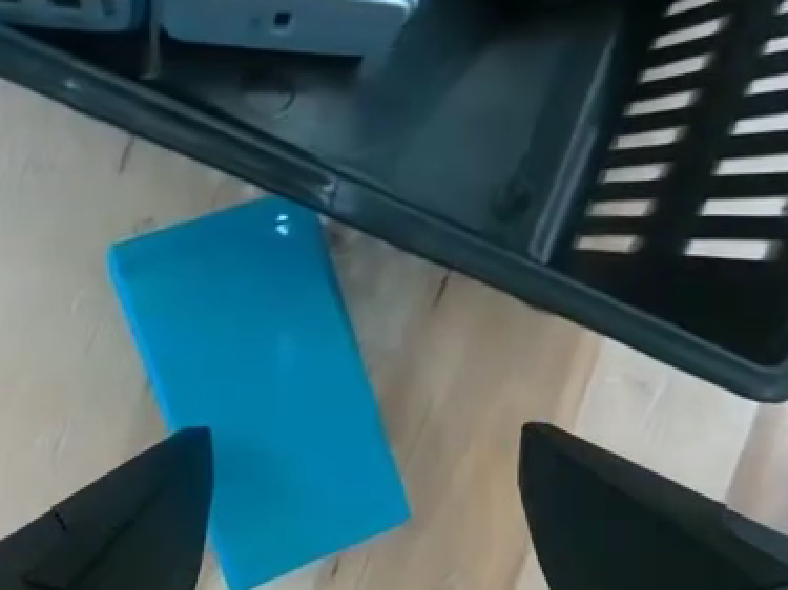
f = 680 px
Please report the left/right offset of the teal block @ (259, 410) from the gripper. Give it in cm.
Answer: Left by 1.8 cm
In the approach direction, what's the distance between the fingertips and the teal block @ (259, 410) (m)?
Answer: 0.006 m
